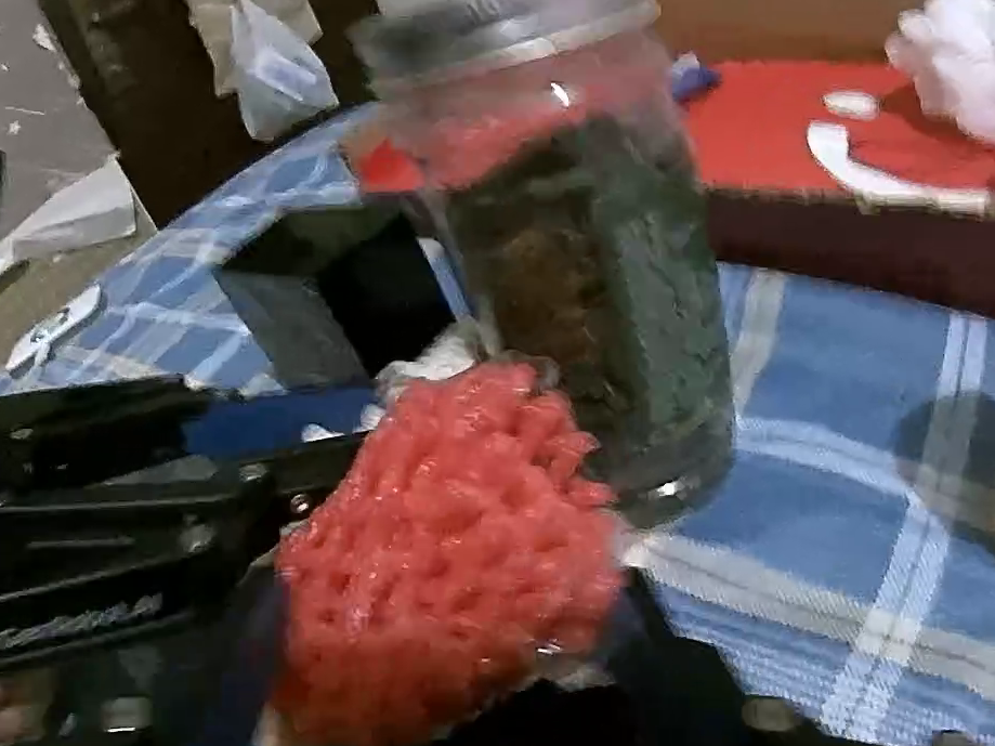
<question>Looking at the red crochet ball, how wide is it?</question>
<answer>59 millimeters</answer>
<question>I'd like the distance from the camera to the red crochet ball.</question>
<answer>109 millimeters</answer>
